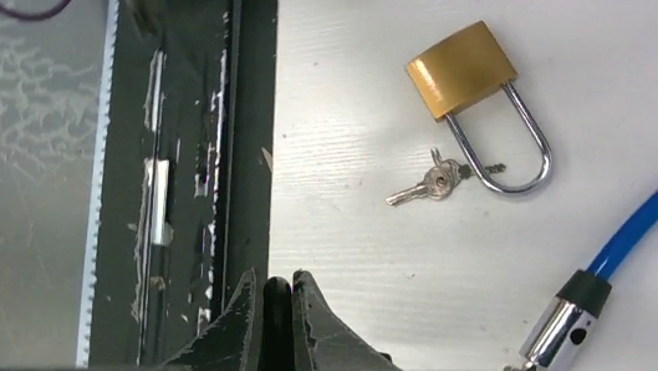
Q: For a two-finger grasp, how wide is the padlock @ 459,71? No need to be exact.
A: ~2 inches
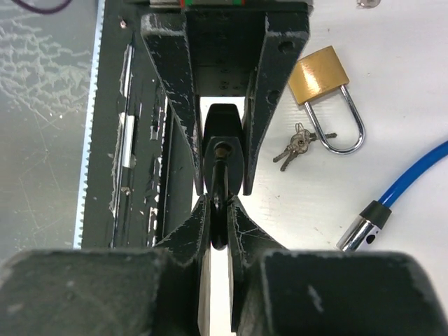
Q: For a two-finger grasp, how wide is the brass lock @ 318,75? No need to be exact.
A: ~2 inches
